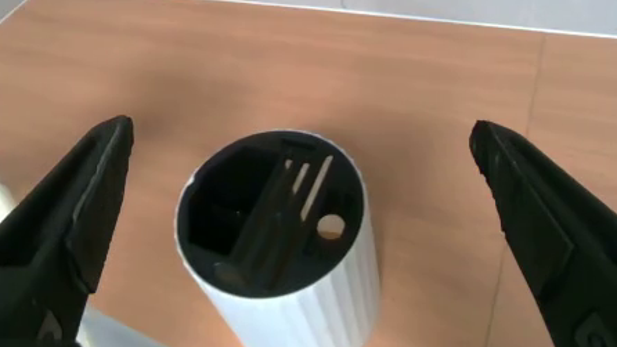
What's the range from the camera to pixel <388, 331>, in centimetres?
48.0 cm, roughly.
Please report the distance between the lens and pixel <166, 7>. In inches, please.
Its depth is about 36.4 in.
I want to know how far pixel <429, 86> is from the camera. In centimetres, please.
67.0 cm.
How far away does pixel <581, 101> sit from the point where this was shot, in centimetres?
Somewhere near 61.9 cm.
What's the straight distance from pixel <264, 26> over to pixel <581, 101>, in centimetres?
Approximately 52.0 cm.
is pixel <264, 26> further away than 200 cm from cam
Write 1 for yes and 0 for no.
0
